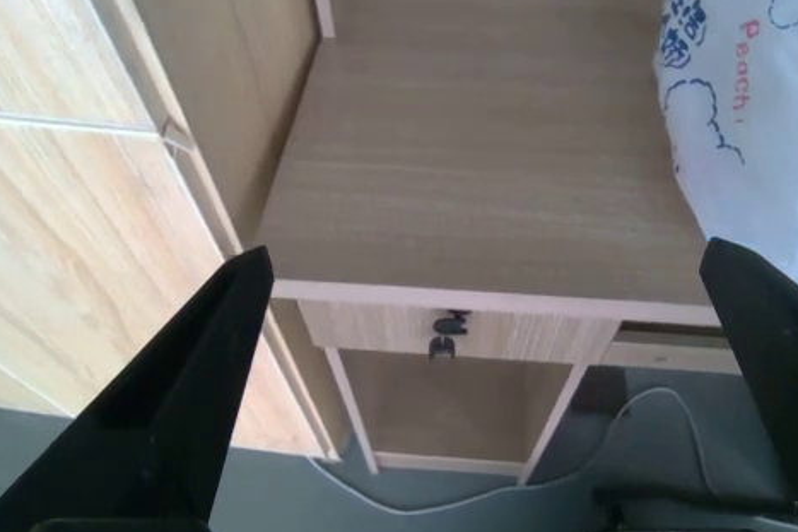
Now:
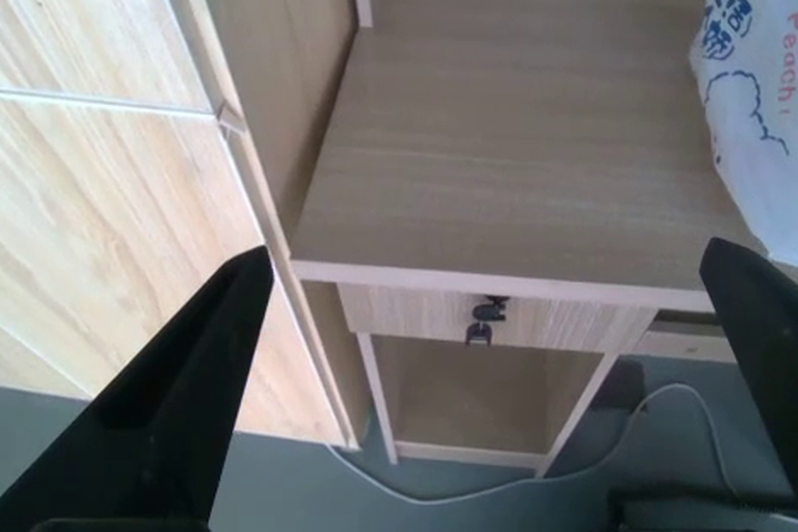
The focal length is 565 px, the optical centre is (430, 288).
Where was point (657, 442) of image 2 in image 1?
[638, 447]
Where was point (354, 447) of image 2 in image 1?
[334, 458]
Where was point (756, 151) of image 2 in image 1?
[713, 160]
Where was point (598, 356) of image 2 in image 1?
[568, 367]
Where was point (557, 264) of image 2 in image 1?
[516, 277]
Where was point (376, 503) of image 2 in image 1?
[357, 515]
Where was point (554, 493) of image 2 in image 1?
[539, 499]
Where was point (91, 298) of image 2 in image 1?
[54, 316]
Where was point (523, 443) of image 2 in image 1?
[503, 452]
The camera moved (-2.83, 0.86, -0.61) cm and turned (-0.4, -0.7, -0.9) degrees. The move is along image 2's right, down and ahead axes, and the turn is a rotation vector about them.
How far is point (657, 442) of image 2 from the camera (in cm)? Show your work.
Match in image 1: (638, 447)
Lens distortion: small
With the camera's turn undone = (638, 447) rotated by (0.4, 0.7, 0.9) degrees = (643, 447)
Disparity in x = 643 − 657 = -14 px
Pixels from centre = 643 − 430 = 213 px
Depth = (focal length × move right − pixels from centre × move ahead) / disparity = (565 × (-2.83) − 213 × (-0.61)) / (-14) = (-1598.95 − (-129.93)) / (-14) = -1469.02 / (-14) = 104.9 cm
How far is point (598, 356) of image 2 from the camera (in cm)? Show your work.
Match in image 1: (568, 367)
Lens distortion: small
With the camera's turn undone = (568, 367) rotated by (0.4, 0.7, 0.9) degrees = (574, 365)
Disparity in x = 574 − 598 = -24 px
Pixels from centre = 574 − 430 = 144 px
Depth = (focal length × move right − pixels from centre × move ahead) / disparity = (565 × (-2.83) − 144 × (-0.61)) / (-24) = (-1598.95 − (-87.84)) / (-24) = -1511.11 / (-24) = 63.0 cm
